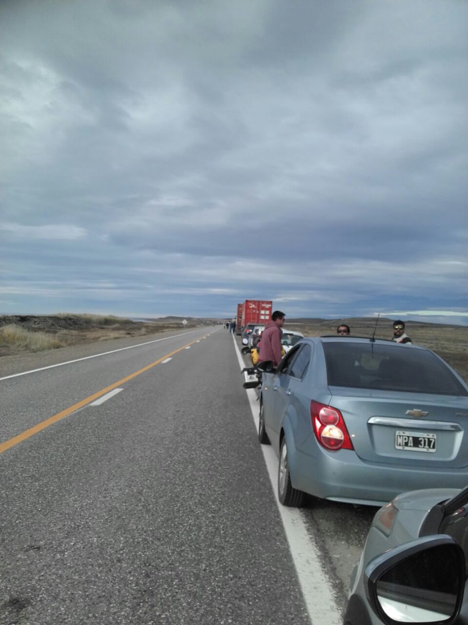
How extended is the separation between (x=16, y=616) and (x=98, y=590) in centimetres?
47

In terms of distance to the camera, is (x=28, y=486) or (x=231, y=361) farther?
(x=231, y=361)

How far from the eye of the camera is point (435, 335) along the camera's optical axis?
196 ft

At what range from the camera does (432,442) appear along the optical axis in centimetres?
387

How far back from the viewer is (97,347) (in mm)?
27656

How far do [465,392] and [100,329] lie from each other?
3043 inches

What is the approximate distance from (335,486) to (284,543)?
574mm

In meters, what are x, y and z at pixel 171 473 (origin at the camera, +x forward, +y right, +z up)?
(5.55, -0.66, -1.70)

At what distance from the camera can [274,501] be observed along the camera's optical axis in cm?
484

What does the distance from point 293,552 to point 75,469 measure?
273 centimetres

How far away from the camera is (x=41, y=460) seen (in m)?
5.84

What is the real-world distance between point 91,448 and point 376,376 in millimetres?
3585

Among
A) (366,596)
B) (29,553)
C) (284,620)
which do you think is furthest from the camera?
(29,553)

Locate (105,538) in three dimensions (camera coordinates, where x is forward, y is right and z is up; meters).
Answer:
(3.88, -0.95, -1.67)

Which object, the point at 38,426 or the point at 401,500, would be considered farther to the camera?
the point at 38,426

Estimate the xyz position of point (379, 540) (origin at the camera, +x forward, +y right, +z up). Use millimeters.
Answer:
(2084, 576, -904)

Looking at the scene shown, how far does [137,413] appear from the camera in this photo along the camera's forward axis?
8766 mm

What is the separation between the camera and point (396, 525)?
6.69 feet

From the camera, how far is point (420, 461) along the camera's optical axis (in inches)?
151

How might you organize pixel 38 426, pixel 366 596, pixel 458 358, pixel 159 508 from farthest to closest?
pixel 458 358 → pixel 38 426 → pixel 159 508 → pixel 366 596

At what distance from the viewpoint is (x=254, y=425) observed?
8.34m

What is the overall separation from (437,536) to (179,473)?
439cm
